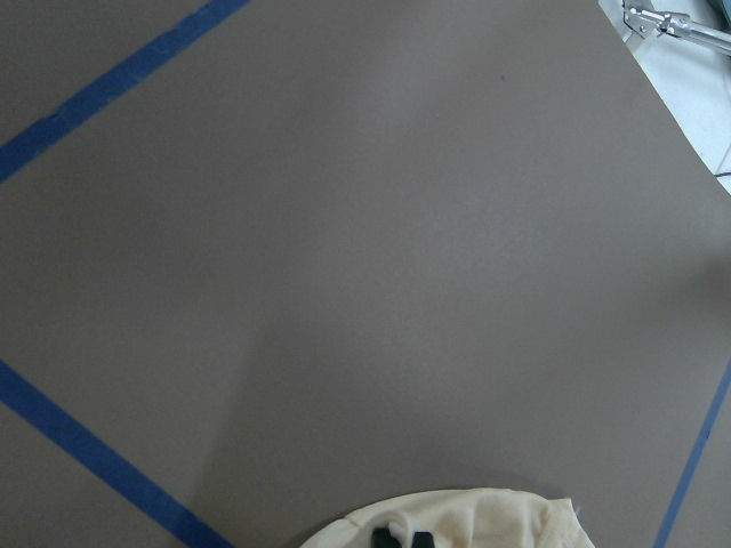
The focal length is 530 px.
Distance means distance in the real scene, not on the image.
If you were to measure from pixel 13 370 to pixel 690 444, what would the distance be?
39.5 centimetres

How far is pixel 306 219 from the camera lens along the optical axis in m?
0.246

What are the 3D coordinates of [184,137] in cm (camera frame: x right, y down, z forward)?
(-7.7, -5.9, 22.4)

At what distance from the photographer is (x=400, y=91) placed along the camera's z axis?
0.914 ft

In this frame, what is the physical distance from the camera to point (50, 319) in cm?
19.3

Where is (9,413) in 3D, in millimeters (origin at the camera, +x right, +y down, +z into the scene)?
(-125, 48, 185)

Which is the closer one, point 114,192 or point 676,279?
point 114,192

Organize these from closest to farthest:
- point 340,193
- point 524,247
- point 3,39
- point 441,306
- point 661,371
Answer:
point 3,39, point 340,193, point 441,306, point 524,247, point 661,371

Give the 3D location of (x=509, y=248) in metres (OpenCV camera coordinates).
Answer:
(0.082, -0.016, 0.303)

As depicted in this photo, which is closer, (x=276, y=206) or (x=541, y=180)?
(x=276, y=206)

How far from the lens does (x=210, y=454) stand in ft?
0.705

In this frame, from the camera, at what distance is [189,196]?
0.222 m

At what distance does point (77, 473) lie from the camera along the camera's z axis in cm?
19.2

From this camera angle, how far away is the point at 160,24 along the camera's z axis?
0.224m

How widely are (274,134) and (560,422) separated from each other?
0.224 meters

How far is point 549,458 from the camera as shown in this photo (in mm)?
300

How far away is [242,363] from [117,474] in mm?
61

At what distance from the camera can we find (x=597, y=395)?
0.323 meters

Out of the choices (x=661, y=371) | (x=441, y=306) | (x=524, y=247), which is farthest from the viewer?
(x=661, y=371)

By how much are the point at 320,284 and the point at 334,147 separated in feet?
0.221

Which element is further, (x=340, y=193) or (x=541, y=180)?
(x=541, y=180)

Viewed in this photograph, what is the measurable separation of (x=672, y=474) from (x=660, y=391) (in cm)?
5.5

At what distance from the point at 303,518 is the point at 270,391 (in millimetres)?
57
